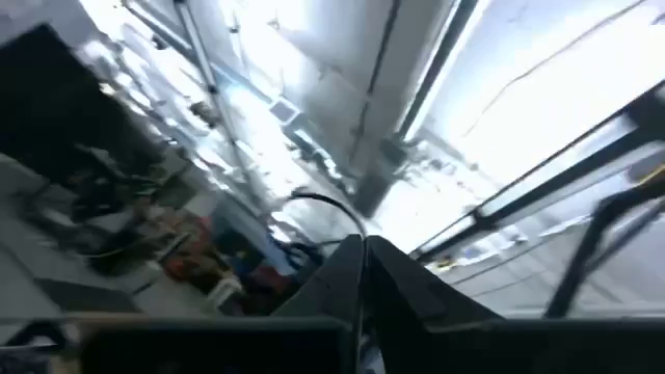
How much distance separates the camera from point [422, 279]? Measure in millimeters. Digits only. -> 73
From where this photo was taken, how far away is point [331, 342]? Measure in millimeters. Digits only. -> 35
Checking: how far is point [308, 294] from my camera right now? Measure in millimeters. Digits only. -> 66
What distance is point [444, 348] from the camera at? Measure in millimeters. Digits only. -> 49
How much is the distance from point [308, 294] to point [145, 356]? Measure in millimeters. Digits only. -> 34
